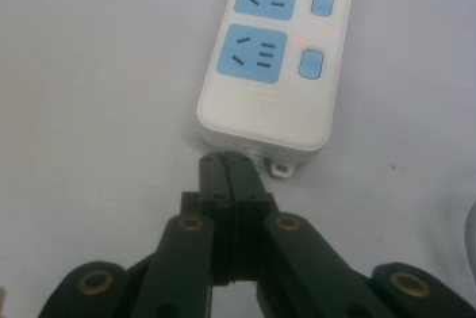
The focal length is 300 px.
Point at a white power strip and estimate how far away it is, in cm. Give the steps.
Pixel: (265, 106)
Opposite edges: (209, 69), (336, 88)
Size in the image = sqrt((336 - 209)^2 + (88 - 69)^2) = 128 px
Actual size: about 6.8 cm
Depth = focal length * actual size / size in the image = 300 * 6.8 / 128 = 15.9 cm
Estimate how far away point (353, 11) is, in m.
0.20
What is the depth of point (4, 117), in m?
0.20
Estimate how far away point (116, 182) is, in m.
0.18
